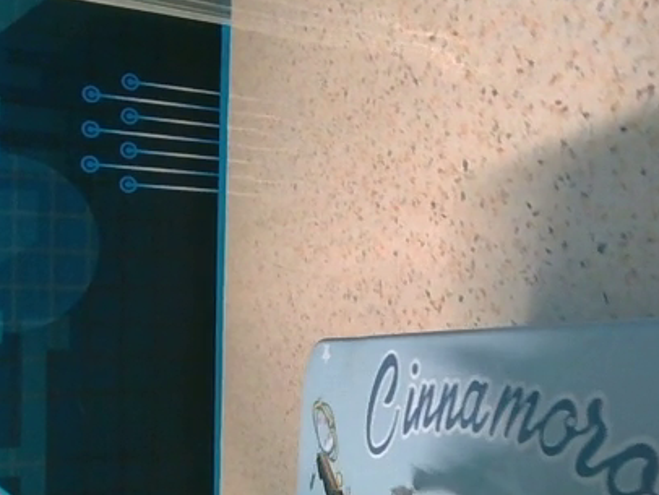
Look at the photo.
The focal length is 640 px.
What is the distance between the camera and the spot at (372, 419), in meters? 0.139 m
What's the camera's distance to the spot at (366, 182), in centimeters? 33.8 cm
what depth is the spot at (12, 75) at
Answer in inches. 25.9 in
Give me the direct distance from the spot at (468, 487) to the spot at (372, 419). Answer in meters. 0.037 m
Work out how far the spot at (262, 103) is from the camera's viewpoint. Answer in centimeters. 54.2 cm
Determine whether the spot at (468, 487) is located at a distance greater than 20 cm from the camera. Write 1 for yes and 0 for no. 0
